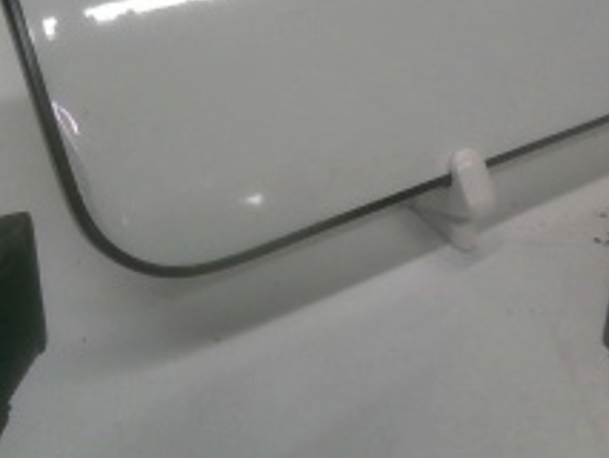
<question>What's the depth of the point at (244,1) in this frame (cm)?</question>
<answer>Roughly 17.6 cm from the viewpoint.</answer>
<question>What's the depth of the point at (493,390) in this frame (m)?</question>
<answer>I'd estimate 0.183 m.</answer>
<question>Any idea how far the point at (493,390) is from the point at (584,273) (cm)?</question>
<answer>Close to 6.5 cm.</answer>
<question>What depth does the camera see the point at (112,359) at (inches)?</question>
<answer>Approximately 7.0 in.</answer>
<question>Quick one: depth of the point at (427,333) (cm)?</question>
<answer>19.6 cm, roughly.</answer>
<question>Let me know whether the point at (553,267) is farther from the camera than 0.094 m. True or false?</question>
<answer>True.</answer>
